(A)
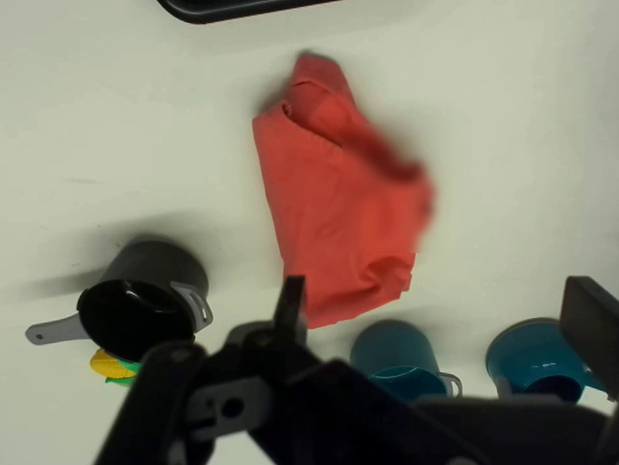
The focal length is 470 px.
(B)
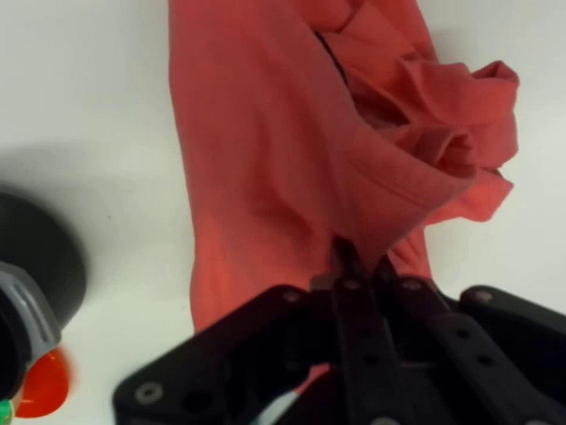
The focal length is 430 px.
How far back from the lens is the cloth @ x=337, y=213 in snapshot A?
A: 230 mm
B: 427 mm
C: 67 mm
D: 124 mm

B

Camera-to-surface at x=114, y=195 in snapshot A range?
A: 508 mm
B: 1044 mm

A

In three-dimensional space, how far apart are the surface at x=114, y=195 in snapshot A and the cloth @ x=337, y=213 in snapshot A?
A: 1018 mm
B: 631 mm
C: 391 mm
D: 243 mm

D

